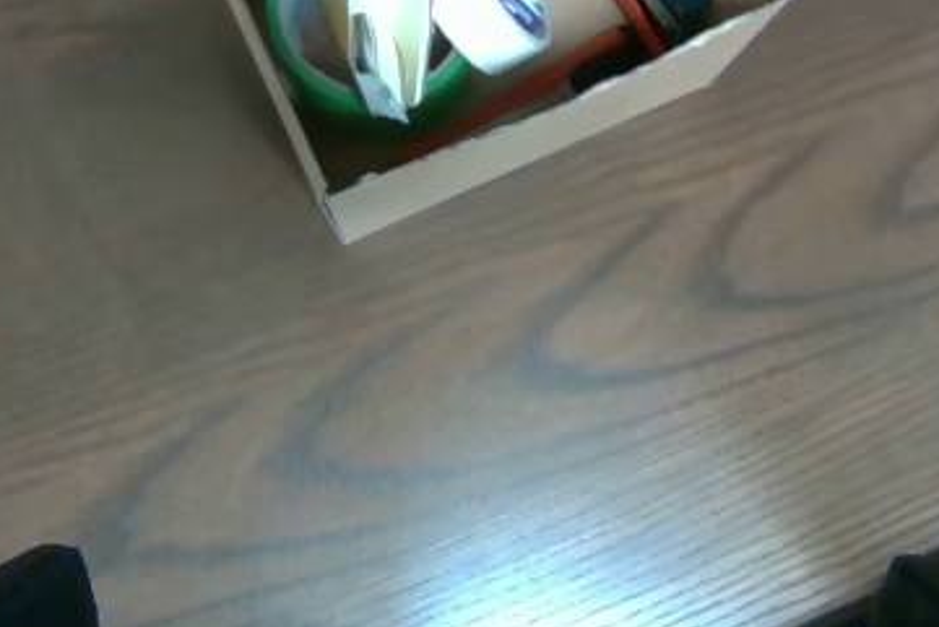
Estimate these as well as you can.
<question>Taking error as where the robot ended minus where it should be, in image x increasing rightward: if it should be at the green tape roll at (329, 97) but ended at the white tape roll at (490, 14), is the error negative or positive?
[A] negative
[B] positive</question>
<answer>[B]</answer>
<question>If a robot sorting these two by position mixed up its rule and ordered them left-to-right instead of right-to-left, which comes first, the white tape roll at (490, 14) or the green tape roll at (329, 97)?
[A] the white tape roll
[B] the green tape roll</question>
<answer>[B]</answer>
